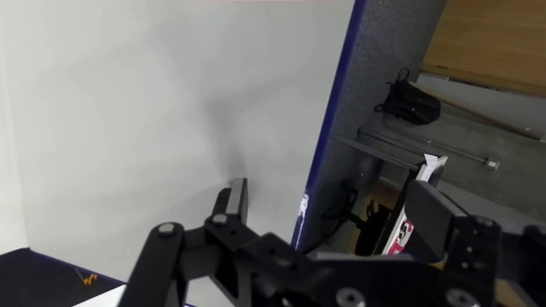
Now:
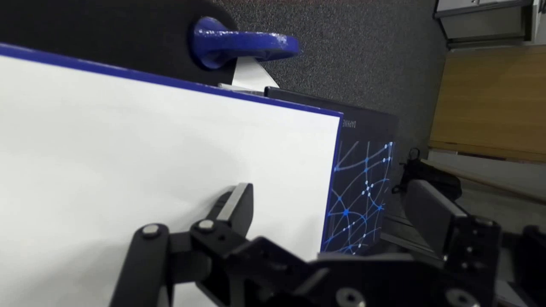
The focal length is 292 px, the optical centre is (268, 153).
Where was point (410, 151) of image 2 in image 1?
[400, 71]
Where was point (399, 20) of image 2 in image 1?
out of view
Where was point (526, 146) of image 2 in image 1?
[512, 75]
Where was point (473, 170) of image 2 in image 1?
[456, 96]
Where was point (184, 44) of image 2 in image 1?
out of view
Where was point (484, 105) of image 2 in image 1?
[484, 29]
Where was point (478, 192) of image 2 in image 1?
[455, 116]
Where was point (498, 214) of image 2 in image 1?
[468, 137]
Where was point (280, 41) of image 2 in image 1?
out of view
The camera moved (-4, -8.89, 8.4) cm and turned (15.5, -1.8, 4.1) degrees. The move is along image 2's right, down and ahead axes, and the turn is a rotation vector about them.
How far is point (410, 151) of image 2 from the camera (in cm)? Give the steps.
Match in image 1: (400, 71)
Lens distortion: small
With the camera's turn undone = (400, 71) rotated by (-15.5, 1.8, -4.1) degrees = (402, 142)
Disparity in y = 142 - 151 = -9 px, too small to triangulate
Estimated depth: about 288.0 cm
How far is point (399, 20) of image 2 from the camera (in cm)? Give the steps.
Match in image 1: out of view, so can't triangulate
Estimated depth: about 221.7 cm
